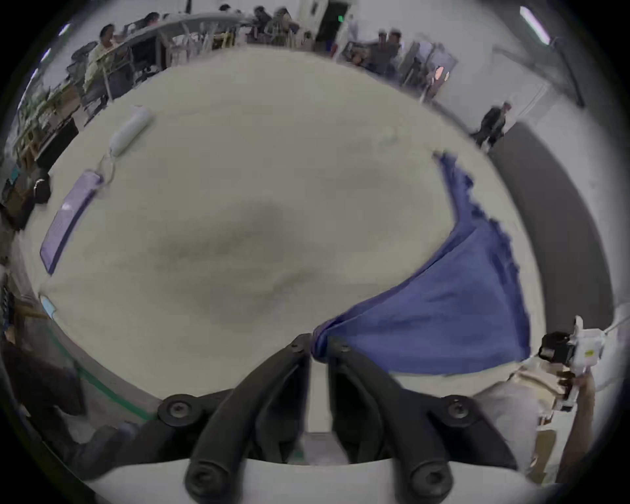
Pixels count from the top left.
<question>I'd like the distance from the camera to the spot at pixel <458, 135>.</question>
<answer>32.0 inches</answer>
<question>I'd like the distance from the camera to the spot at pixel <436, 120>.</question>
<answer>28.7 inches</answer>
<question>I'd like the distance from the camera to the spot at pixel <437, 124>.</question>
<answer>26.8 inches</answer>
